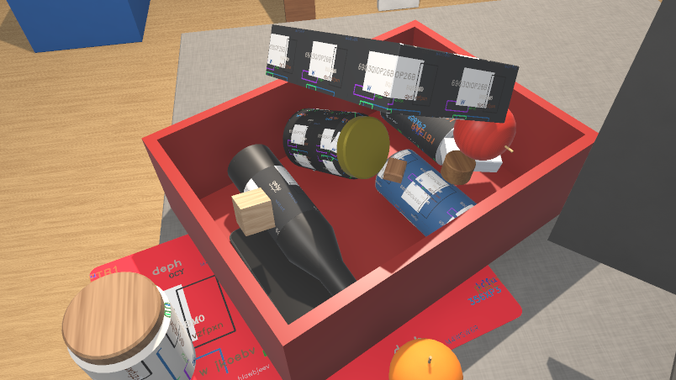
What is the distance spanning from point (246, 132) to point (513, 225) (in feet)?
1.089

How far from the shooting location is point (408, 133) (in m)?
0.682

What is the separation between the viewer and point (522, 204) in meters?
0.526

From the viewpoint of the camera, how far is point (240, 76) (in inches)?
32.90

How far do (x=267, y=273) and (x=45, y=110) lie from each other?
1905 mm

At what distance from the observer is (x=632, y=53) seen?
0.850 meters

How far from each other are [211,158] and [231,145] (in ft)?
0.096

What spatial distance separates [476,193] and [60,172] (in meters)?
1.658

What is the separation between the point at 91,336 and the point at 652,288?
0.561m

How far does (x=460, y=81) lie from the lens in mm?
454

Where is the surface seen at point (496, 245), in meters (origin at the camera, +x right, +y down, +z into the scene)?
(0.173, 0.060, 0.556)

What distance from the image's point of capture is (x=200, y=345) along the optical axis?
20.67 inches

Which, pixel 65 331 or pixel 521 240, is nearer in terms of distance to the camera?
pixel 65 331

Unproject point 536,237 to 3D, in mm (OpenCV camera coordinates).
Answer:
(236, 56, 607)

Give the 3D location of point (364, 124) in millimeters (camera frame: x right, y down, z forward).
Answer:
(30, -72, 567)

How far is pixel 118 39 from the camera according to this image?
2353mm

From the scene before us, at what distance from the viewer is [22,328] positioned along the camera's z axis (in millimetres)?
1416

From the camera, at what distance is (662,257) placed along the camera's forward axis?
0.420m

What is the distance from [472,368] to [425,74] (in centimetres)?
29.0
